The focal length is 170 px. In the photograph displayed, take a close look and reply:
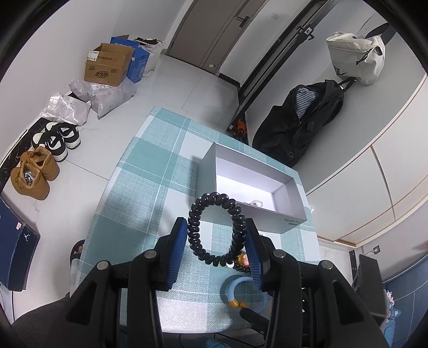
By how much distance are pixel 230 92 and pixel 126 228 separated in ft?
6.972

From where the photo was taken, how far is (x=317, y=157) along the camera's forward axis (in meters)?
0.542

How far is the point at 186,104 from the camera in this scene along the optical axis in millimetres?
1210

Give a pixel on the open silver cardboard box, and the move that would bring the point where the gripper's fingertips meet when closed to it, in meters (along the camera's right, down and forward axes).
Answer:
(267, 217), offset (0.076, 0.014, 0.091)

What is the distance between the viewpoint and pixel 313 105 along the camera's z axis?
0.475 m

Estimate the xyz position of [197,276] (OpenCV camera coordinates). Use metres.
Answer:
(-0.019, 0.114, 0.176)

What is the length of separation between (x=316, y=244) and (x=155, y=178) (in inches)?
14.76

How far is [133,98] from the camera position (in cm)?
95.3

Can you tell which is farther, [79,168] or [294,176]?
[79,168]

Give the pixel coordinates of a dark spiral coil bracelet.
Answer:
(214, 230)

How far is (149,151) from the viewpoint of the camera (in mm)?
247

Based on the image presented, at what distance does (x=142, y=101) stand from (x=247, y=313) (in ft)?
4.019

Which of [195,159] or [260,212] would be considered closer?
[260,212]

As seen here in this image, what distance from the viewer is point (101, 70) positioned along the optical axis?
24.48 inches

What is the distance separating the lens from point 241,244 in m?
0.110

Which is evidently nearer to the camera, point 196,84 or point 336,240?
point 336,240

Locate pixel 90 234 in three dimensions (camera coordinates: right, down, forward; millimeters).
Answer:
(-136, 57, 139)

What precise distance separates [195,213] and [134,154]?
0.168 meters

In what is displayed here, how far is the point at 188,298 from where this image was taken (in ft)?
0.506
